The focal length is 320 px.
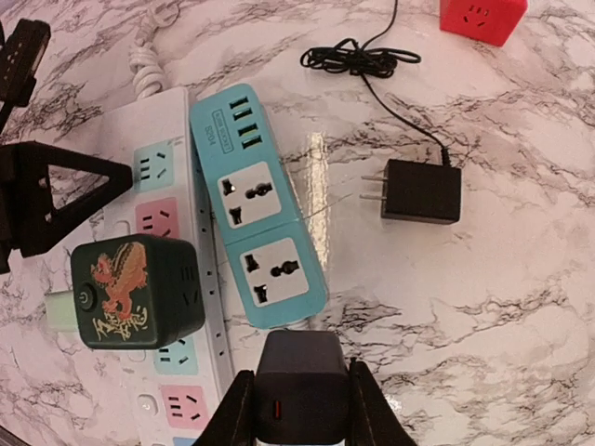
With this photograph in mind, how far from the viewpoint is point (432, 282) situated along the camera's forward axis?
20.0cm

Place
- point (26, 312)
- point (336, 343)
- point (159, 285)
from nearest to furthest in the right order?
point (336, 343) < point (159, 285) < point (26, 312)

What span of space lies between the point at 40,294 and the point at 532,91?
19.36 inches

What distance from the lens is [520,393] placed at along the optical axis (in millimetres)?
176

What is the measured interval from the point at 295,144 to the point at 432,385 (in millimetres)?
198

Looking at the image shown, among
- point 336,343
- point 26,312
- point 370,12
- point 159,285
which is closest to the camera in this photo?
point 336,343

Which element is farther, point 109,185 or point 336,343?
point 109,185

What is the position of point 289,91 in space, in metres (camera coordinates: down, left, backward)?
(-0.098, 0.000, -0.232)

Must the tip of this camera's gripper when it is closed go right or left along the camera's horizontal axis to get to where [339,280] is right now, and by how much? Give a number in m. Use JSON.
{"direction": "right", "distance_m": 0.032}

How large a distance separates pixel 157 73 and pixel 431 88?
0.216 m

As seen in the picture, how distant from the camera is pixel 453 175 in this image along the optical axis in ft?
0.596

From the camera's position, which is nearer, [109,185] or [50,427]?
[109,185]

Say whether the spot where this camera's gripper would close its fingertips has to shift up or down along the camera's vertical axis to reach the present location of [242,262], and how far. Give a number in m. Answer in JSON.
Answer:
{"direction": "up", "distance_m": 0.027}

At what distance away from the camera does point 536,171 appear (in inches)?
7.67

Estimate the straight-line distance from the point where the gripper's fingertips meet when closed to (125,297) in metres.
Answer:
0.092

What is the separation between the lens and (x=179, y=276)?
0.534ft

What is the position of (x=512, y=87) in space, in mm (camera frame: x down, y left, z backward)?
(-109, -183, -205)

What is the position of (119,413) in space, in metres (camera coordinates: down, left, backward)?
(0.170, 0.151, -0.222)

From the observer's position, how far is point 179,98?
211 mm

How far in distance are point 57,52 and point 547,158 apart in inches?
20.95

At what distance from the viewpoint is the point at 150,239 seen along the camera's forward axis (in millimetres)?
142

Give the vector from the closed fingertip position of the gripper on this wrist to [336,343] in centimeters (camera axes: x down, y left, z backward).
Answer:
(-1.0, -1.5, -1.0)

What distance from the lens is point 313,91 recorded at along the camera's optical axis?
22.9cm

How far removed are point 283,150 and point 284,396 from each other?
0.178 metres

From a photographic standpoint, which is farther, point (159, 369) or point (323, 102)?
point (323, 102)

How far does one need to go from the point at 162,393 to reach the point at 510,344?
9.86 inches

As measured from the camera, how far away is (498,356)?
184mm
